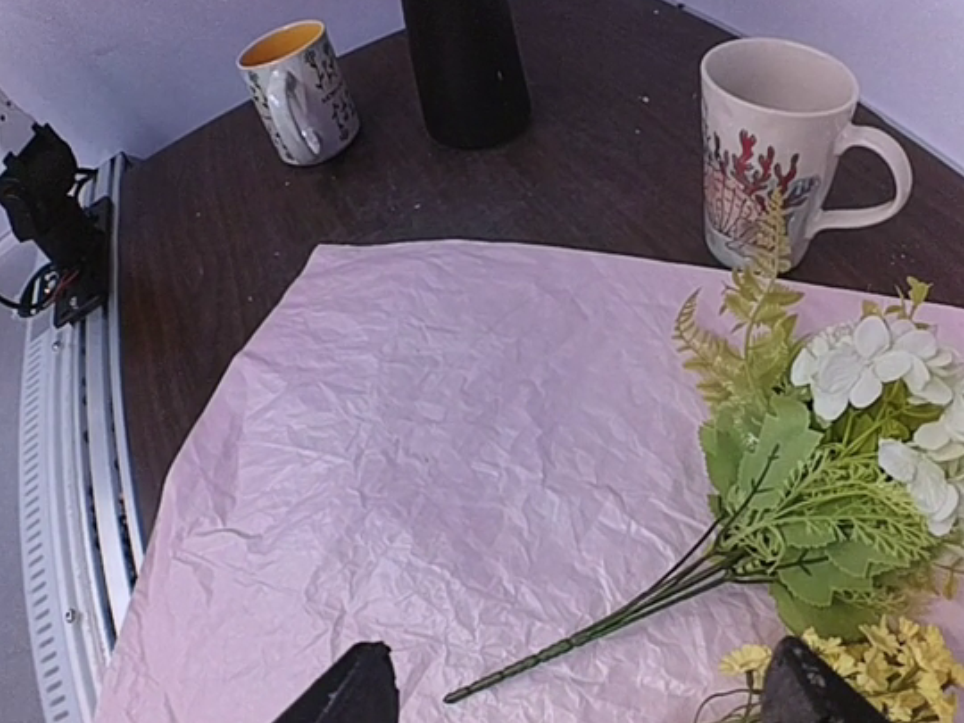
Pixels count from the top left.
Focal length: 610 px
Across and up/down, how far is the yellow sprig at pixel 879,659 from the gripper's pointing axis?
Shift 0.13 m right and 0.12 m down.

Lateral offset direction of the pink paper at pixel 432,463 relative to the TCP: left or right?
Left, no doubt.

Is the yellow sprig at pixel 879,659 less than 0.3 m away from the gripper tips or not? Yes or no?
yes

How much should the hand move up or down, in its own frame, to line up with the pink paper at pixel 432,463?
The gripper should go 0.10 m down.

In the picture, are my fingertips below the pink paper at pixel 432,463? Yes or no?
Yes.

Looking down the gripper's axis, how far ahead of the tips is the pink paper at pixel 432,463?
Something like 0.22 m.

